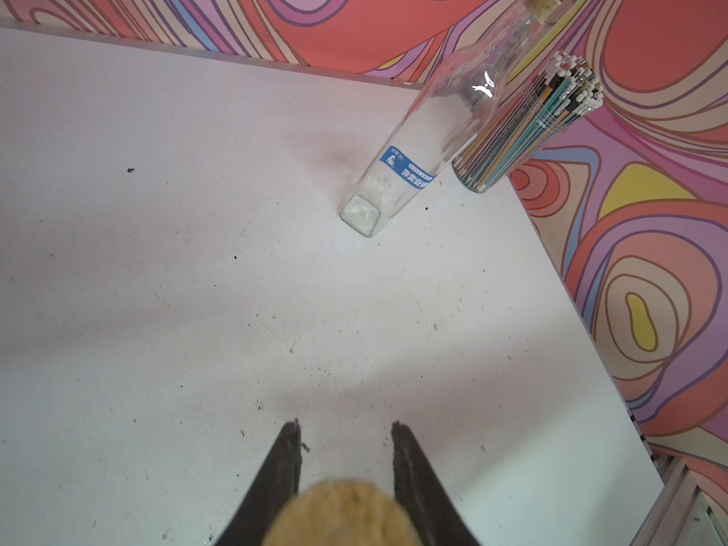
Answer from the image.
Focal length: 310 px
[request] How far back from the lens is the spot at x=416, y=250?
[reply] 42.1 cm
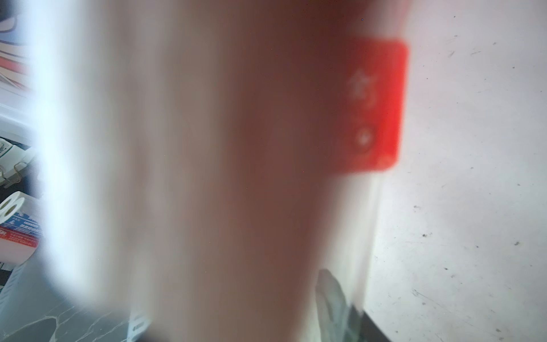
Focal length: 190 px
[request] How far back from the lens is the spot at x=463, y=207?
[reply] 20.4 cm
